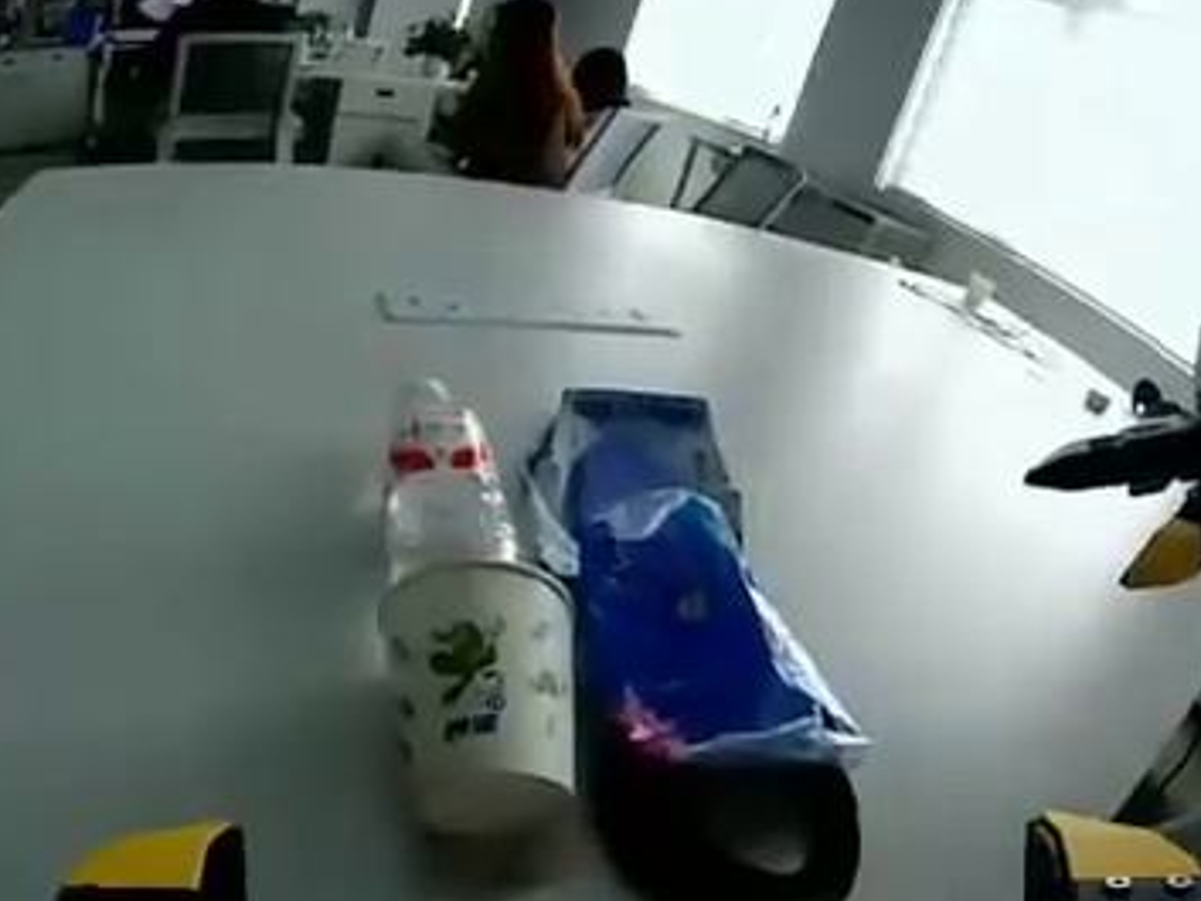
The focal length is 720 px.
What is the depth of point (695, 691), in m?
0.269
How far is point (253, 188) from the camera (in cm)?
77.5
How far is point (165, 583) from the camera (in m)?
0.267
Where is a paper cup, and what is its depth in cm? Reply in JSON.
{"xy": [474, 634], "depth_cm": 23.0}
